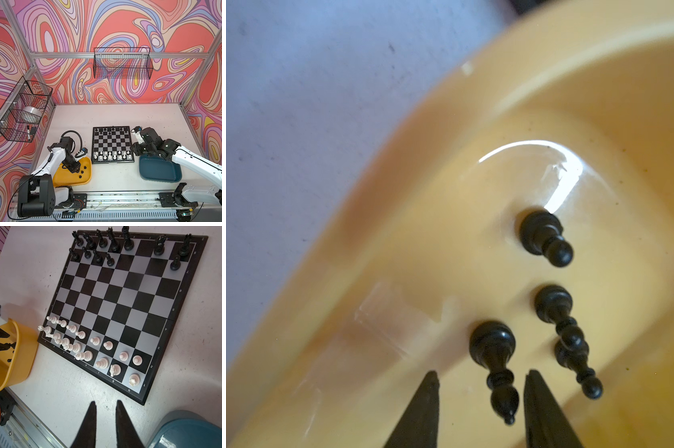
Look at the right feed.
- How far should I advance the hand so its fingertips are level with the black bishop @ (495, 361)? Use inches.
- Approx. 0.4 inches.
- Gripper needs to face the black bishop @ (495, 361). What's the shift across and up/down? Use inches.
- 0.3 inches right and 0.0 inches up in the gripper's frame.
